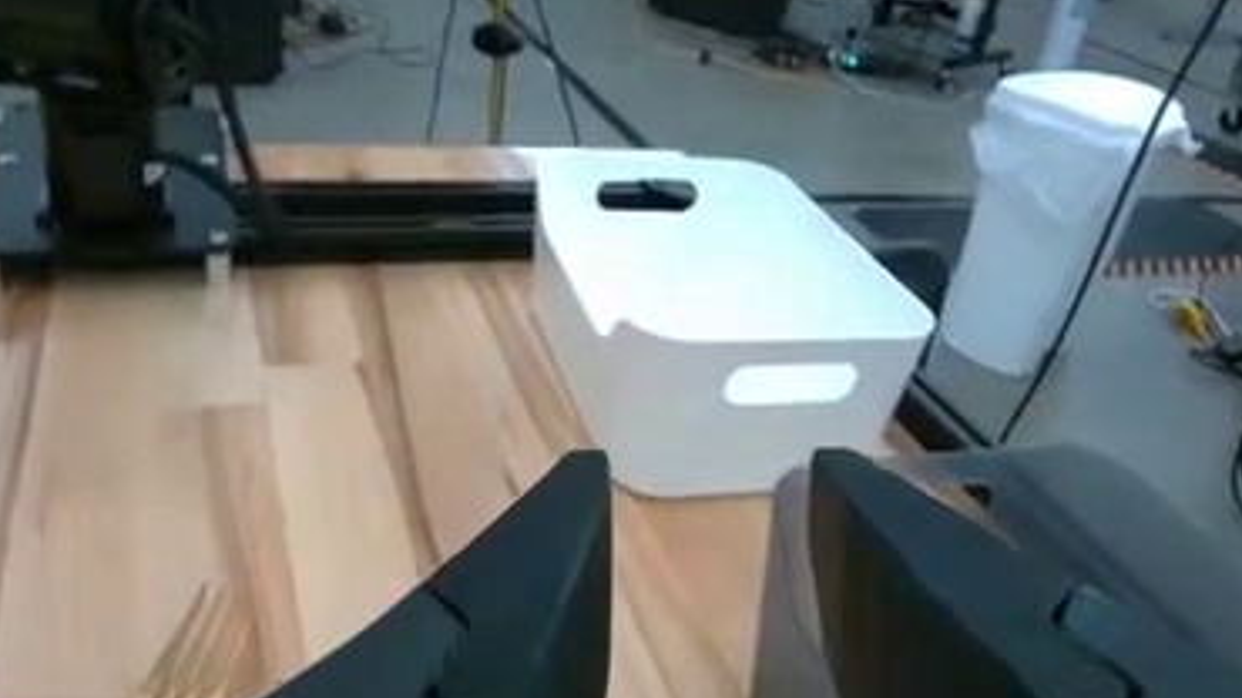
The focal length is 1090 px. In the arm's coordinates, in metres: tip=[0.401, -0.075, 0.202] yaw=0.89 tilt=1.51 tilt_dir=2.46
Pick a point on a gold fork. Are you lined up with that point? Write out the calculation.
Gold fork: pixel (196, 669)
Spot straight below the gripper: below the image
Error right in the image ≈ -0.117 m
Error up in the image ≈ 0.169 m
Image right, in the arm's axes = (cos(yaw), sin(yaw)) = (cos(0.89), sin(0.89)) = (0.629, 0.777)
Image up, in the arm's axes = (-sin(yaw), cos(yaw)) = (-0.777, 0.629)
Move = error right · image right + error up · image up = -0.117 · (0.629, 0.777) + 0.169 · (-0.777, 0.629) = (-0.205, 0.015) m
Target = tip + move = (0.401, -0.075) + (-0.205, 0.015) = (0.196, -0.060) m
Length of the move = √((-0.205)² + 0.015²) = 0.206 m
Lined up (within 0.02 m)? 0.206 ≥ 0.02, so no
